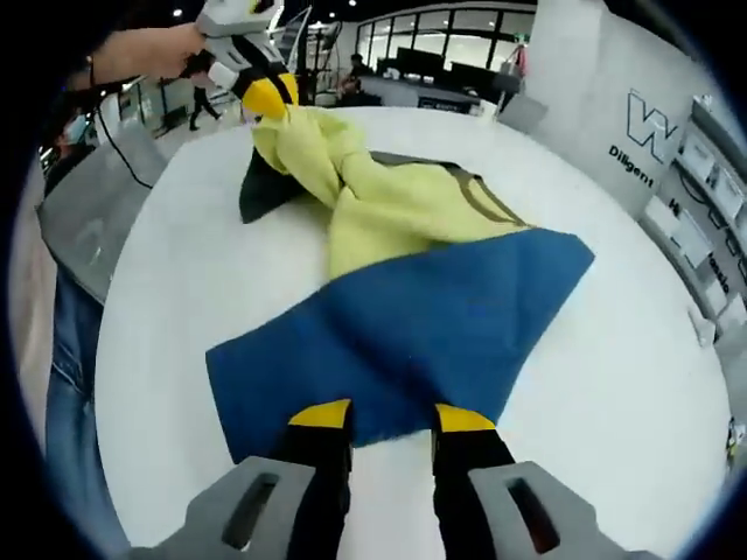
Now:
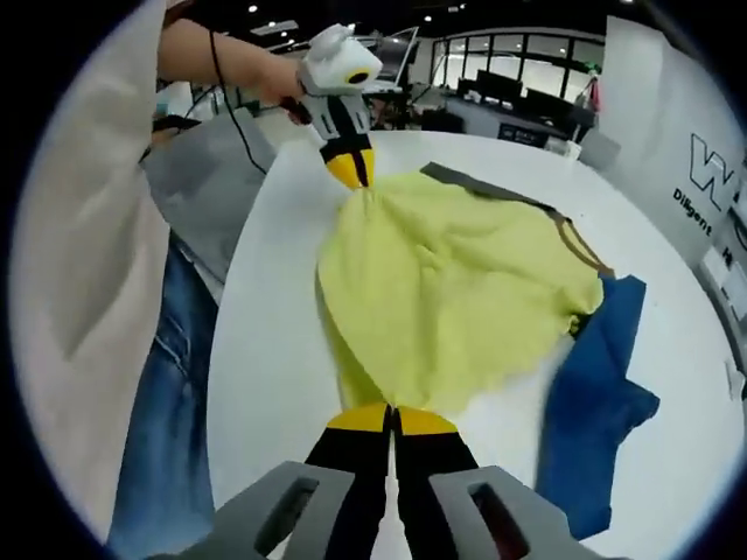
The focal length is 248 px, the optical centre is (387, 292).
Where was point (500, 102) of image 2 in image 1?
[421, 77]
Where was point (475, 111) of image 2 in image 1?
[394, 88]
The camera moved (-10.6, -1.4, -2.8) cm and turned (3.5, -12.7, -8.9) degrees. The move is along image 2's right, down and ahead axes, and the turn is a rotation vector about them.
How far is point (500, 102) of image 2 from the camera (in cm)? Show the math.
In image 1: (421, 77)
Lens distortion: too large to triangulate
Estimated depth ~ 193.2 cm
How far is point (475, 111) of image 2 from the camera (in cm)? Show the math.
In image 1: (394, 88)
Lens distortion: too large to triangulate
Estimated depth ~ 180.0 cm
